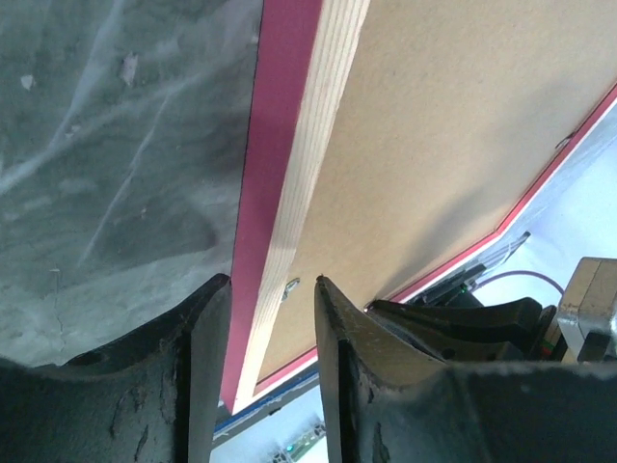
Q: Roughly how far is the spot at pixel (x=10, y=332) from the spot at pixel (x=205, y=75) in the actual scene?
1. 9.7 centimetres 2. 5.2 centimetres 3. 2.8 centimetres 4. 1.5 centimetres
A: 1.
Q: Roughly how far is the spot at pixel (x=323, y=23) from the spot at pixel (x=20, y=122) in the actual scene?
1. 3.2 centimetres 2. 6.9 centimetres 3. 10.0 centimetres 4. 4.7 centimetres
A: 2.
Q: Roughly how far is the spot at pixel (x=589, y=315) from the spot at pixel (x=240, y=112) in the actual scene?
1. 12.2 centimetres 2. 17.5 centimetres
A: 2.
Q: If I'm looking through this camera, how far away is the spot at pixel (x=205, y=75)?
1. 19.2 centimetres 2. 10.2 centimetres
A: 2.
Q: The spot at pixel (x=323, y=23) — depth?
1. 9.6 centimetres 2. 6.6 centimetres
A: 1.
Q: please estimate depth for the spot at pixel (x=10, y=332)
1. 12.0 centimetres 2. 21.9 centimetres
A: 1.
Q: So how far away from us is the spot at pixel (x=240, y=112) in this picture?
1. 19.3 centimetres 2. 31.5 centimetres 3. 11.8 centimetres
A: 3.
Q: Would you say the spot at pixel (x=20, y=122) lies more than 5 centimetres from where the camera is?
1. Yes 2. No
A: 1.
